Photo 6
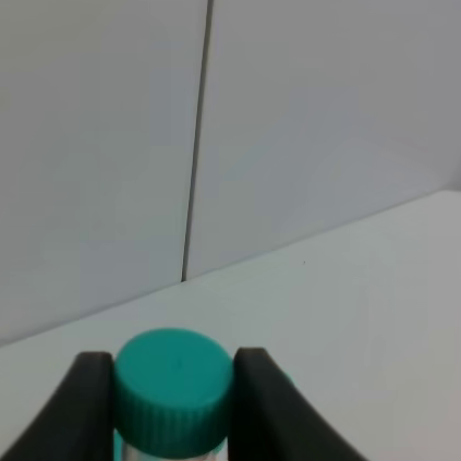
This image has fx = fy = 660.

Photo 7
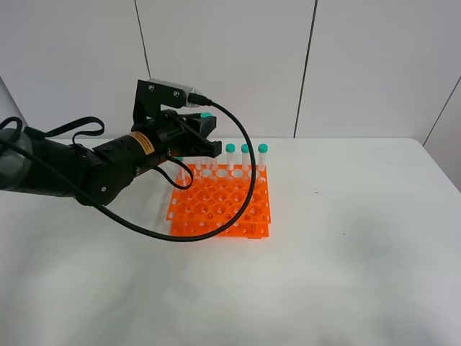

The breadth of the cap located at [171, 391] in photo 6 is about 0.7 inches.
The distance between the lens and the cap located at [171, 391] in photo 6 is 4.2 inches.
